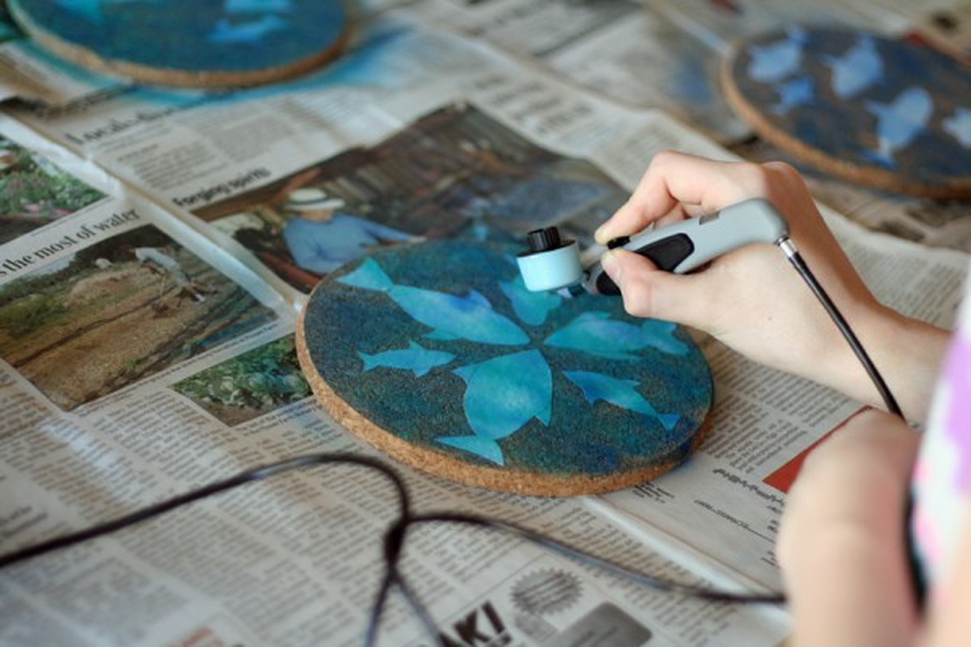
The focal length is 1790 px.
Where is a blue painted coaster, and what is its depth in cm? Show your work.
Position in the image: (499, 374)
Endpoints: (301, 322), (706, 426)
Span in pixels = √((706 - 301)² + (426 - 322)²) = 418 px
Real span ≈ 18.8 cm
Depth = focal length · real span / span in pixels = 1790 · 18.8 / 418 = 80.5 cm
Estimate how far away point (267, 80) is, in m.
1.024
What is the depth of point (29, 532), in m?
0.717
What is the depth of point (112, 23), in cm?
101.6
